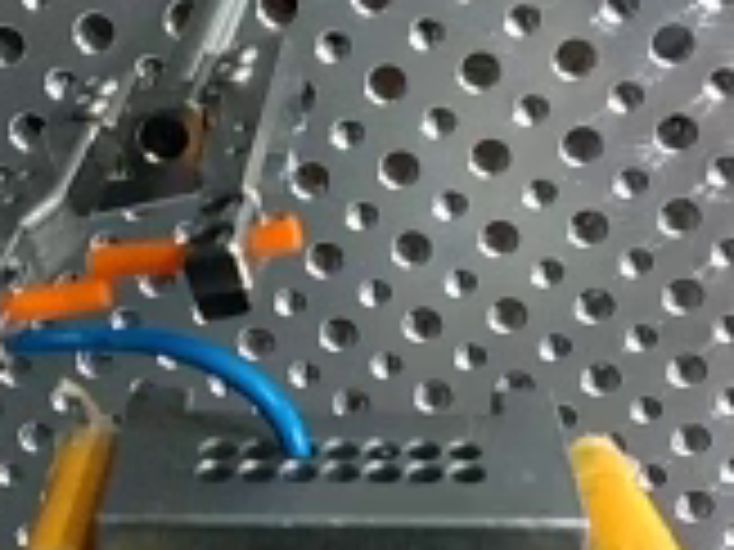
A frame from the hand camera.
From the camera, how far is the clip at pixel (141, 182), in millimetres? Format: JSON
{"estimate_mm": 171}
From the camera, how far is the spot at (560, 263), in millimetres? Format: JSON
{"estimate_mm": 311}
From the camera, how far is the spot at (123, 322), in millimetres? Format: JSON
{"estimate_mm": 324}
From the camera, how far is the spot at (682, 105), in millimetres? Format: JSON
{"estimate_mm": 291}
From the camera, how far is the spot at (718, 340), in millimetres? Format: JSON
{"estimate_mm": 318}
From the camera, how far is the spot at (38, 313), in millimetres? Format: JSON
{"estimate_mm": 134}
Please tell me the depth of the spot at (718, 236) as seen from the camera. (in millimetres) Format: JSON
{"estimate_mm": 305}
